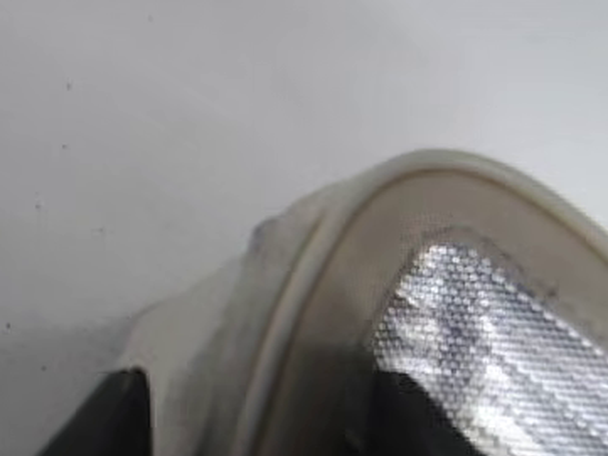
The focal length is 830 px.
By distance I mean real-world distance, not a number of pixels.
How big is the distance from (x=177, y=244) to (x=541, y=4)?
16.6 centimetres

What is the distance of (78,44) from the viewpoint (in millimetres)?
255

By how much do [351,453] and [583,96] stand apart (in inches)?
8.99

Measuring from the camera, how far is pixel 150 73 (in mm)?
261

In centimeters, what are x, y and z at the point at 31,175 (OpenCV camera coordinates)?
(-8.2, -1.6, 24.3)

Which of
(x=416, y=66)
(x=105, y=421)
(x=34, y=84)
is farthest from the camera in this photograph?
(x=416, y=66)

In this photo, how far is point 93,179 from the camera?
0.817 feet

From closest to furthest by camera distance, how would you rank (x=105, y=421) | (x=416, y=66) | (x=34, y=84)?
(x=105, y=421), (x=34, y=84), (x=416, y=66)

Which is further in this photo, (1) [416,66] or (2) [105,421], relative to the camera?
(1) [416,66]

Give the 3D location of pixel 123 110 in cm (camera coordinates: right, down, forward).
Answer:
(-5.7, -3.7, 25.6)

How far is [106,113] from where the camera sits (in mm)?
254

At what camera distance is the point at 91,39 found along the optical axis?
0.842ft

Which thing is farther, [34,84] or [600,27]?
[600,27]

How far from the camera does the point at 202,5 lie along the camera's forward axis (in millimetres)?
271

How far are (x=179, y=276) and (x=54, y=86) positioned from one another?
0.070 metres

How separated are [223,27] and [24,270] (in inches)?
4.03

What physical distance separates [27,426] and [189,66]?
12.1 cm

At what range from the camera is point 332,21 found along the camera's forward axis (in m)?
0.286

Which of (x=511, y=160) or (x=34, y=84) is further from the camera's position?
(x=511, y=160)

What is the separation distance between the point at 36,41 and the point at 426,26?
0.445 ft

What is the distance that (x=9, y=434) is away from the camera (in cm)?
22.8

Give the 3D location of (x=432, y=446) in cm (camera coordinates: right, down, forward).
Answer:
(1.4, 2.5, 9.6)

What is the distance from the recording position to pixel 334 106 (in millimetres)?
280
